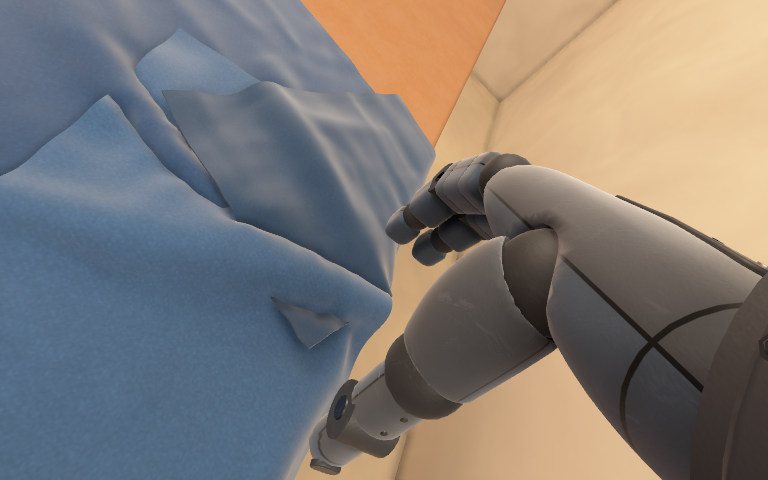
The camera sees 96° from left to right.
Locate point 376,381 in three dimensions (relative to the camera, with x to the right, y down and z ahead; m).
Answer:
(-0.002, 0.039, 0.094)

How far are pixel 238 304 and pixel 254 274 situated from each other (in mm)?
22

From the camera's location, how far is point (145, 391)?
0.575ft

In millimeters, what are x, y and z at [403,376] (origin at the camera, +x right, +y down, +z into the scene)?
(5, 33, 85)

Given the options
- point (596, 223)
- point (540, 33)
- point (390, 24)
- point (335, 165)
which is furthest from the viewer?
point (540, 33)

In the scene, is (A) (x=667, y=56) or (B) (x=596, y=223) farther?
(A) (x=667, y=56)

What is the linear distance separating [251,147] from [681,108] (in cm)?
130.4

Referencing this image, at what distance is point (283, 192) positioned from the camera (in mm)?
260

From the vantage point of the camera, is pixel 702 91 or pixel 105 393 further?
pixel 702 91

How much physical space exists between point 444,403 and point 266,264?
16.5cm

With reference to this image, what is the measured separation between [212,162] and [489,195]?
20.8cm

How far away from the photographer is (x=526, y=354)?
0.07 m

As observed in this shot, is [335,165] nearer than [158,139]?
No

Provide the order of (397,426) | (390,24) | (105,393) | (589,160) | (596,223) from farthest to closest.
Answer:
1. (589,160)
2. (390,24)
3. (105,393)
4. (397,426)
5. (596,223)

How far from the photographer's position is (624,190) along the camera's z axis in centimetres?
100.6

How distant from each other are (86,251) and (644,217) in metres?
0.23

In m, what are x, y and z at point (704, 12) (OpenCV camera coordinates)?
(1.186, -0.842, 1.281)

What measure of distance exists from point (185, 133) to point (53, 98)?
7.1cm

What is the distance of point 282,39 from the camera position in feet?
1.18

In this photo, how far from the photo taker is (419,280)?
1.38 m

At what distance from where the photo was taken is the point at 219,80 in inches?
11.30

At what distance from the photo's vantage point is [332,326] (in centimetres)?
24.1

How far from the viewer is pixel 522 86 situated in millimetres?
2545
